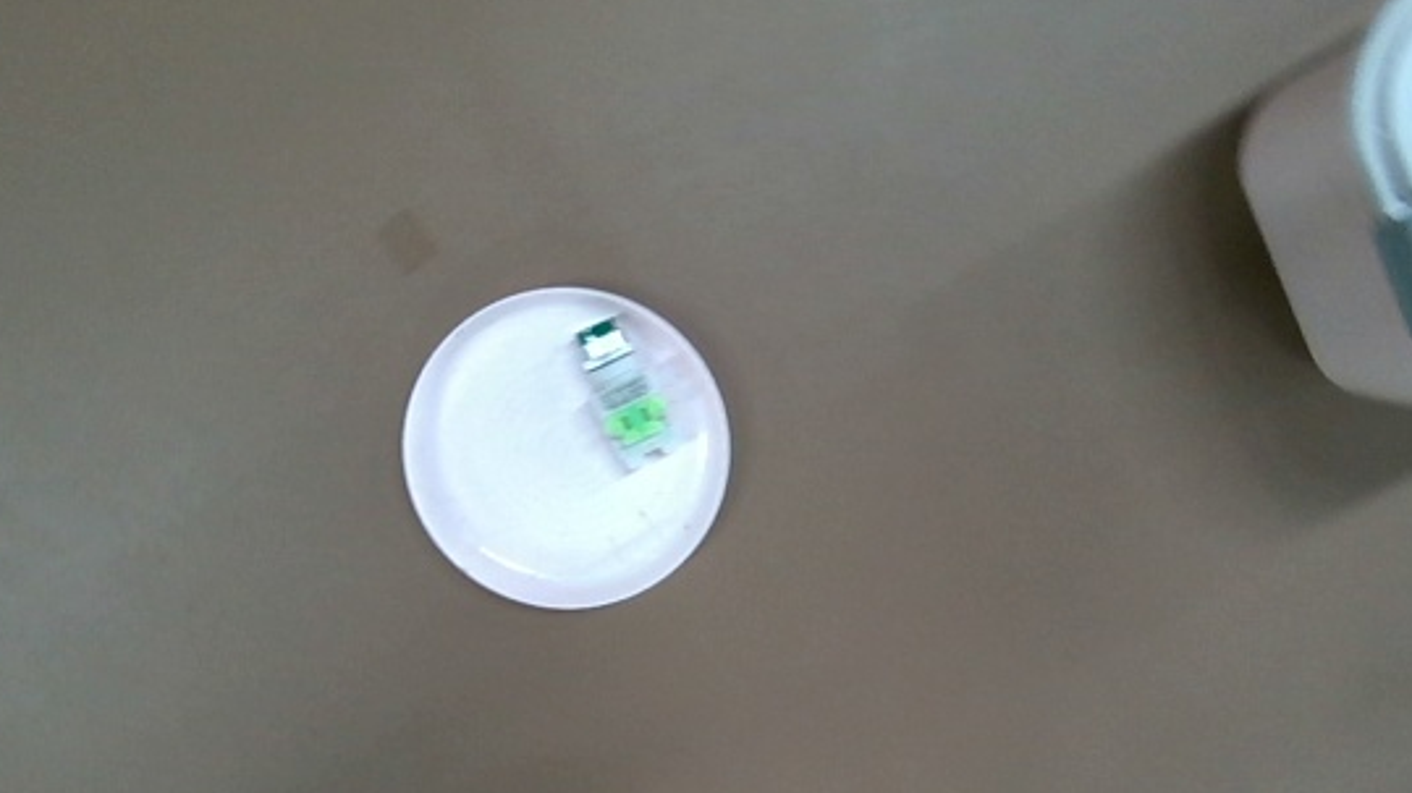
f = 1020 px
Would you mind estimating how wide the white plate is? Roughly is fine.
19 centimetres
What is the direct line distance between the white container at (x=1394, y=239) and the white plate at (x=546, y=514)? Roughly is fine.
44 centimetres
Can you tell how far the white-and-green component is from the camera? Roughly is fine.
56 centimetres
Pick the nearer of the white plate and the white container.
the white container
